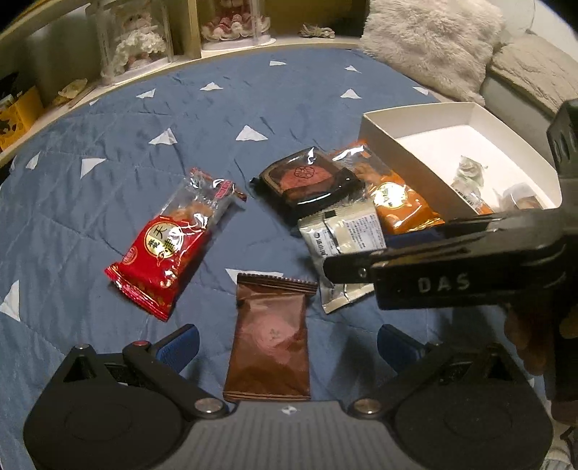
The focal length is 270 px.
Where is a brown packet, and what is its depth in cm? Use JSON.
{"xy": [271, 344], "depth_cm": 16.4}
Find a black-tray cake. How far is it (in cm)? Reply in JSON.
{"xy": [311, 184], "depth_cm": 22.5}
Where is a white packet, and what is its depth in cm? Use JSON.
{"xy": [343, 228], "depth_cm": 19.4}
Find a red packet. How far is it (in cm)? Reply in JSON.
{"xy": [163, 253], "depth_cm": 17.9}
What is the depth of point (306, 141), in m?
0.297
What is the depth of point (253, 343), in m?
0.163
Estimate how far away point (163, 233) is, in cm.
18.4
